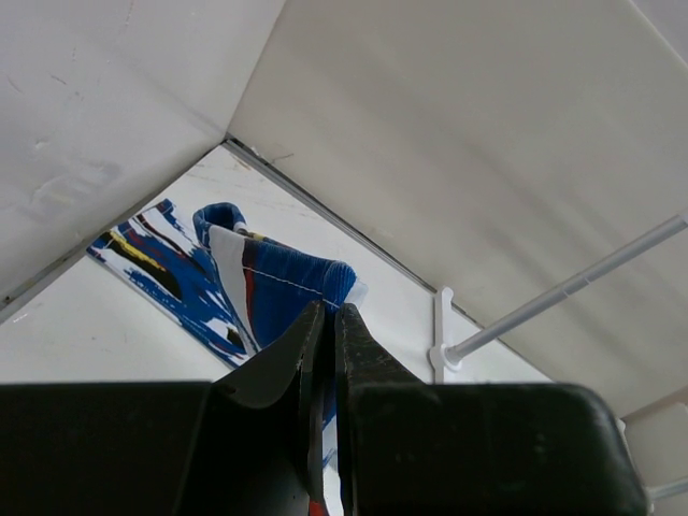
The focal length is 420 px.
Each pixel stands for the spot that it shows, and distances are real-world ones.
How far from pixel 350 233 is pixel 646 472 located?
859 millimetres

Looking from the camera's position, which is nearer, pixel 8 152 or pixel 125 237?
pixel 8 152

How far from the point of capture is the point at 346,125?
75.8cm

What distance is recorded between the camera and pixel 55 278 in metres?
0.464

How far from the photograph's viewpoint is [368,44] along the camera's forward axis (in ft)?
2.220

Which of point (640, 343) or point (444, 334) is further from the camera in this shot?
point (640, 343)

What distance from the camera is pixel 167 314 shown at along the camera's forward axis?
509mm

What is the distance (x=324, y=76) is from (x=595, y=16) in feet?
1.366

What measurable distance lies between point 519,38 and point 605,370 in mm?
766

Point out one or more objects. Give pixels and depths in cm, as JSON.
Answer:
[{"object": "blue cloth", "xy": [291, 282], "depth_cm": 15.2}]

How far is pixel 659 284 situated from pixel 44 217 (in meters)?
1.016

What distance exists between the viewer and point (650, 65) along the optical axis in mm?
625

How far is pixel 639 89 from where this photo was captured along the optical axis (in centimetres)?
64.6

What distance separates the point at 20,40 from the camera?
259 millimetres

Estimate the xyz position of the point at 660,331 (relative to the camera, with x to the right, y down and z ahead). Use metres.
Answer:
(0.671, 0.144, 0.890)

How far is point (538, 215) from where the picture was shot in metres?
0.792

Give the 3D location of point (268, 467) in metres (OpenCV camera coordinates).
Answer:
(-0.011, 0.029, 0.059)

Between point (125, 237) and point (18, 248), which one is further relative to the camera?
point (125, 237)
